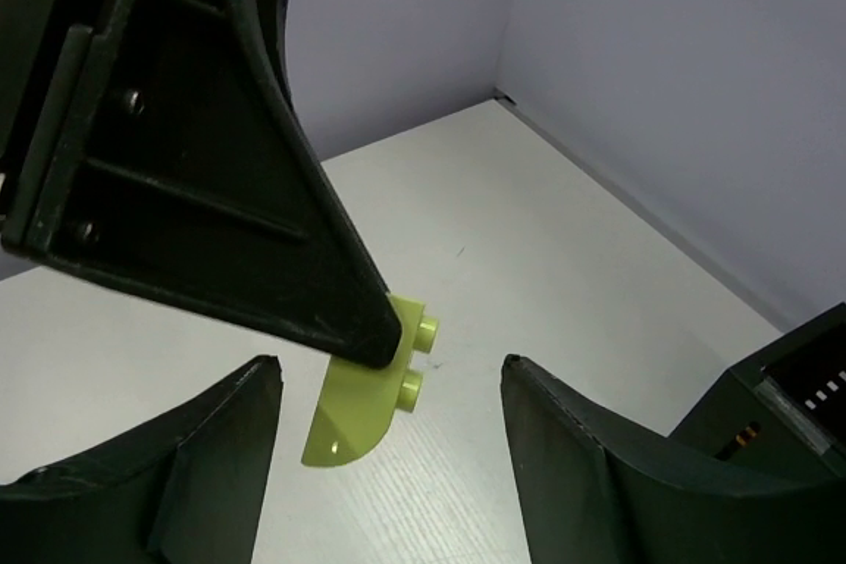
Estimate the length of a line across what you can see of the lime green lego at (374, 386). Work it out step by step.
Actual size ≈ 2.4 cm
Edges: (327, 373), (417, 399)
Size in pixels = √((417 − 327)² + (399 − 373)²) = 94 px
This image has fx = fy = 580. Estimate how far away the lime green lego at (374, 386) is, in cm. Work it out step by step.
Depth = focal length × actual size ÷ size in pixels = 580 × 2.4 ÷ 94 = 14.8 cm
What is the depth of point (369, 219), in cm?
59.4
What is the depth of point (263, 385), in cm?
13.2
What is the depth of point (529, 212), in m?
0.60
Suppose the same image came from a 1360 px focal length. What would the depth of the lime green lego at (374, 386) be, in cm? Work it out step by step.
Depth = focal length × actual size ÷ size in pixels = 1360 × 2.4 ÷ 94 = 34.7 cm
